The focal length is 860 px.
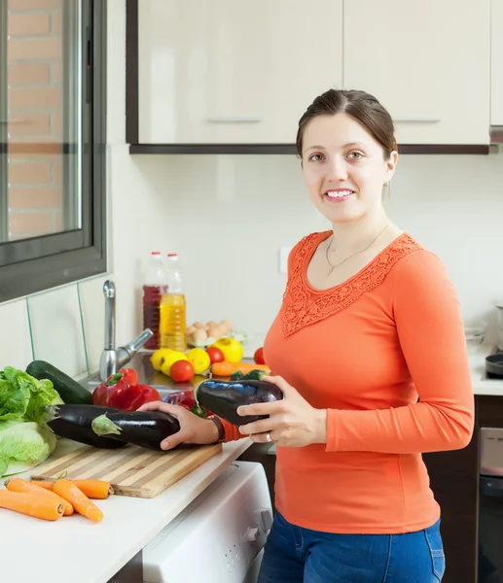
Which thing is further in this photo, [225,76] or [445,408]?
[225,76]

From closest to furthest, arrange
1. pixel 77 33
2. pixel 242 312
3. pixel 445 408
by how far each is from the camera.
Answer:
pixel 445 408 < pixel 77 33 < pixel 242 312

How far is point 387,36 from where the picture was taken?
2.53 metres

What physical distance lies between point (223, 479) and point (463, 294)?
144 cm

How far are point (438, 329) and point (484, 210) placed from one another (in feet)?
5.41

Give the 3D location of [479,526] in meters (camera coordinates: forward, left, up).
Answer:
(2.32, -0.61, -0.63)

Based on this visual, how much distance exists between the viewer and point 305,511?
4.83 feet

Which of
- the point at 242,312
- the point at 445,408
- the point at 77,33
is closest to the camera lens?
the point at 445,408

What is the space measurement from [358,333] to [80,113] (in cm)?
136

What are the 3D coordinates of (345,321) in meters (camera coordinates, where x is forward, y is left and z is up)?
(1.44, -0.16, -0.05)

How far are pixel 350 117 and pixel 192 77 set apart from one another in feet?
4.07

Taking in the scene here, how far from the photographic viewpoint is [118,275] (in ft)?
8.68

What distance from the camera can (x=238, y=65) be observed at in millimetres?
2598

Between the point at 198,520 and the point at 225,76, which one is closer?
the point at 198,520

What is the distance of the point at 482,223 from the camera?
2883mm

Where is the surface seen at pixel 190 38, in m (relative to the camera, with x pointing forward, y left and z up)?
(2.62, 0.19, 0.77)

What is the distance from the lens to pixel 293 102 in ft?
8.48

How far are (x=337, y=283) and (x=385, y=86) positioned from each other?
1209 millimetres

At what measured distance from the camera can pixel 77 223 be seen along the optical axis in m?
2.50

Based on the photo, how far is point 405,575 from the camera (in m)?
1.41

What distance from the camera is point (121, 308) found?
269 centimetres

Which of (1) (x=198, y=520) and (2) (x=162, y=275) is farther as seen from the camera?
(2) (x=162, y=275)

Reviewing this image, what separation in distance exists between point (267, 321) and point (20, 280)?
1.14 meters
